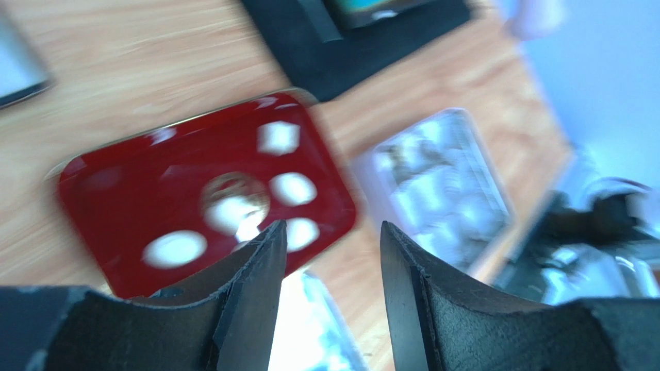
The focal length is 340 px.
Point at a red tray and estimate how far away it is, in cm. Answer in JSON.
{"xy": [116, 201], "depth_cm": 25.8}
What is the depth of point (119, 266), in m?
0.249
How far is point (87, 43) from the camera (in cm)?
27.3
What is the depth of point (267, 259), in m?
0.105
